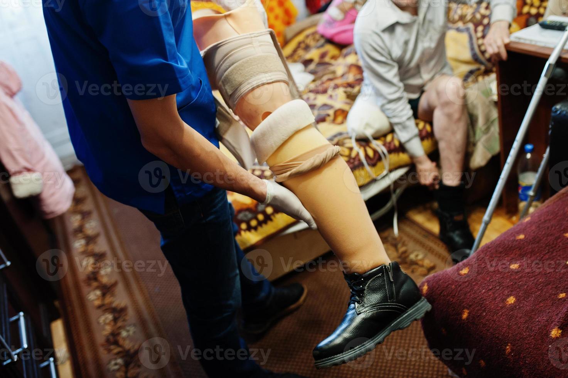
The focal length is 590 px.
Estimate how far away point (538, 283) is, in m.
1.356
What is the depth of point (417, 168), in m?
2.306
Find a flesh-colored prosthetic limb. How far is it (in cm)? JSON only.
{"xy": [319, 183], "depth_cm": 128.7}
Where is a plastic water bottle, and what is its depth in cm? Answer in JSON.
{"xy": [528, 178], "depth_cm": 227.2}
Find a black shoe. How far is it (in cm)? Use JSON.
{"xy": [371, 314], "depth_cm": 132.1}
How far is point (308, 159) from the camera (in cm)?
126.7
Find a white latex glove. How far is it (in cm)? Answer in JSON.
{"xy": [287, 203], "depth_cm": 131.5}
